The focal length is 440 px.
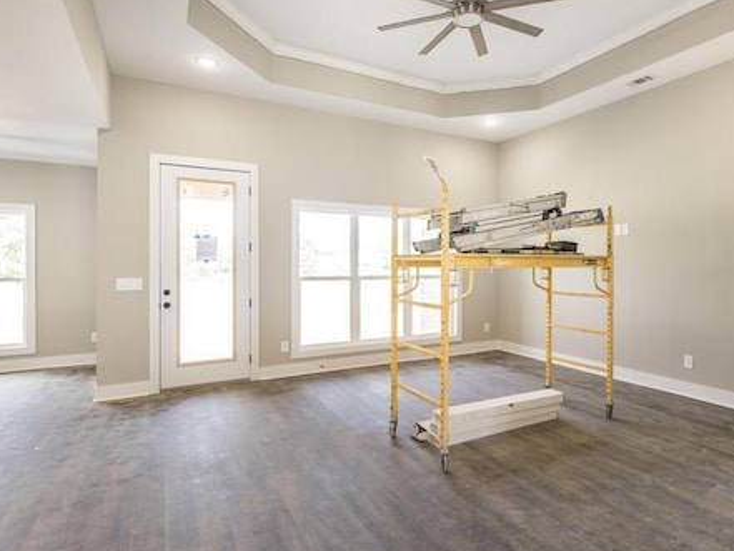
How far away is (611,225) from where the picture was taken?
3684 millimetres

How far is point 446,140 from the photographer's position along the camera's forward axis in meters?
6.41

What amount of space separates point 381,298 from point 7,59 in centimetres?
423

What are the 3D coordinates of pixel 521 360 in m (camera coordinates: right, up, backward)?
(2.20, -1.19, -6.01)

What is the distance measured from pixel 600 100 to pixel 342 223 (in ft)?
11.6

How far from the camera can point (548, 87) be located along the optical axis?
16.8ft

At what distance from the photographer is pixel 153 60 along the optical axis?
4.40 meters

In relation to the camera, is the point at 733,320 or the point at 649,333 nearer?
the point at 733,320

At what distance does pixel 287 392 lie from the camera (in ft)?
15.9

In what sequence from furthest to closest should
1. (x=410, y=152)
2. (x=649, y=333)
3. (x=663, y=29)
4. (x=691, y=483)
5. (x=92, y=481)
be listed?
(x=410, y=152) → (x=649, y=333) → (x=663, y=29) → (x=92, y=481) → (x=691, y=483)

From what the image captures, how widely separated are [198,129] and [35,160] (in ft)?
9.47

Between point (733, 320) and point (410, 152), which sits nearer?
point (733, 320)

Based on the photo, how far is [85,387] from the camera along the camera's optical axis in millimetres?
5512

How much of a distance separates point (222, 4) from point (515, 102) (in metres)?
3.45

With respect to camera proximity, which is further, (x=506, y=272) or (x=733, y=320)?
(x=506, y=272)

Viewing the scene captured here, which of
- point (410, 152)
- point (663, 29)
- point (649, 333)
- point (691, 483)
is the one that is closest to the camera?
point (691, 483)

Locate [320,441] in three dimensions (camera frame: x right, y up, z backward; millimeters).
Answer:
(-327, -1267, -3513)

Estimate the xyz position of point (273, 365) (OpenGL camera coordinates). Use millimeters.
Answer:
(-1048, -1044, -5436)

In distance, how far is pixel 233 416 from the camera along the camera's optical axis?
4157 mm

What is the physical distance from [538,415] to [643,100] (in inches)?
145

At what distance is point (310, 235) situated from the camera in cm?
572

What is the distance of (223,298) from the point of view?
5.26 metres

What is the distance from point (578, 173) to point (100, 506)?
5.63m
